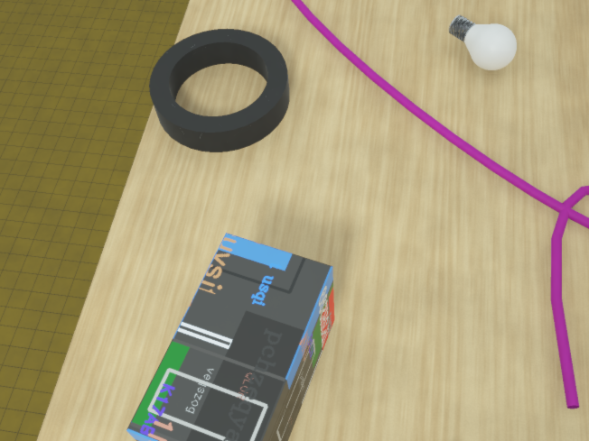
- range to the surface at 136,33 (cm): 190.4
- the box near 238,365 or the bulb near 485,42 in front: box
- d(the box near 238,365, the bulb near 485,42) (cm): 31.9
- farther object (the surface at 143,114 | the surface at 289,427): surface at 143,114
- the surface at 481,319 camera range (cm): 44.3
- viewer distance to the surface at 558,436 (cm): 40.3
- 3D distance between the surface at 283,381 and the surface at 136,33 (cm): 171.5
